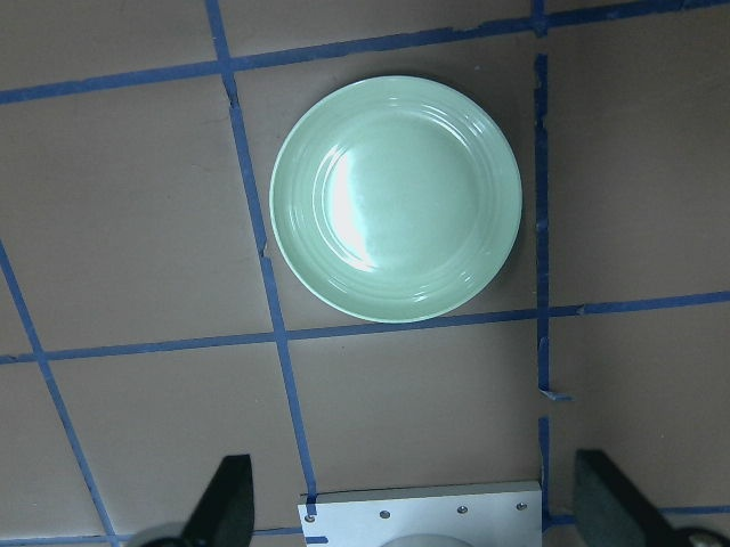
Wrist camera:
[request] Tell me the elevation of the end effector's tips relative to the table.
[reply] 0.307 metres
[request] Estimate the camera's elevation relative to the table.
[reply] 0.436 metres
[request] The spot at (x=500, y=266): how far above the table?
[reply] 0.018 metres
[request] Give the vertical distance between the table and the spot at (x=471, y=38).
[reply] 0.000 metres
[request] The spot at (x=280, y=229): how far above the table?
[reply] 0.017 metres
